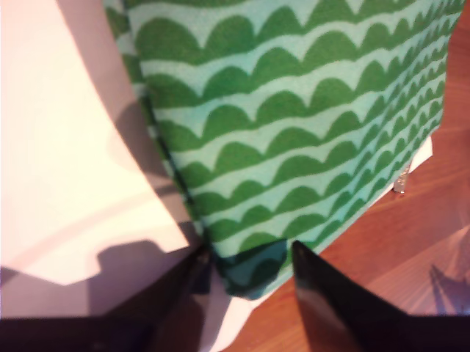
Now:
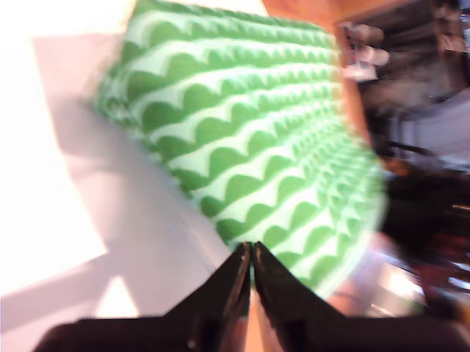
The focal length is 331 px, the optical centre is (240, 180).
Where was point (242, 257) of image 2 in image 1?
on the gripper
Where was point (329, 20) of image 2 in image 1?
out of view
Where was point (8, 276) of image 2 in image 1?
out of view
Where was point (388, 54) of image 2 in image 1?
out of view
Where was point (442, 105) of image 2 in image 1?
out of view
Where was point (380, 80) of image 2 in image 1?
out of view
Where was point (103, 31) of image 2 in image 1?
out of view
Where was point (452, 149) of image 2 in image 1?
out of view
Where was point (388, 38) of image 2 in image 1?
out of view
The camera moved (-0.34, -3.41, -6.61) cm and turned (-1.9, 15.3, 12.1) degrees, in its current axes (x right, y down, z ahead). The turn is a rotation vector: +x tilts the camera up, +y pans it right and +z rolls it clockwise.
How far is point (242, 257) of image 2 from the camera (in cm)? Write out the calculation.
Same point in image 1: it moves with the camera, so can't triangulate
Estimated depth ≈ 11.5 cm
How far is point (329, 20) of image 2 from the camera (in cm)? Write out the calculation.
Same point in image 1: out of view, so can't triangulate
Estimated depth ≈ 47.9 cm
